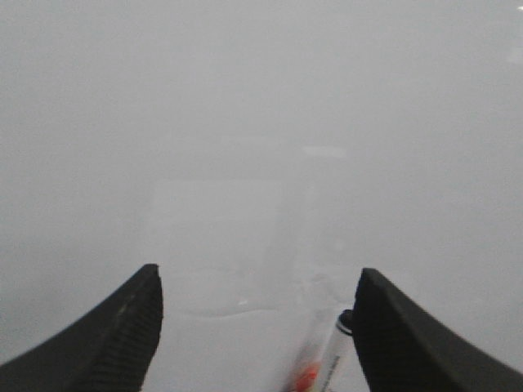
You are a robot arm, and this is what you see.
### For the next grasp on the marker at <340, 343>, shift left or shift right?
Right, that's it.

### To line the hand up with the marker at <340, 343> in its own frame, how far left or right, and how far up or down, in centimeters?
Move the gripper 4.7 cm right and 9.9 cm down.

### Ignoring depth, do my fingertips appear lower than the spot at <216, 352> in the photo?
No.

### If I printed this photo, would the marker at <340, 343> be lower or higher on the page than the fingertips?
In the photo, the marker at <340, 343> appears lower than the fingertips.

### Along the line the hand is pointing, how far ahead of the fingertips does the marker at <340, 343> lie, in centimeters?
Around 8.8 cm forward.

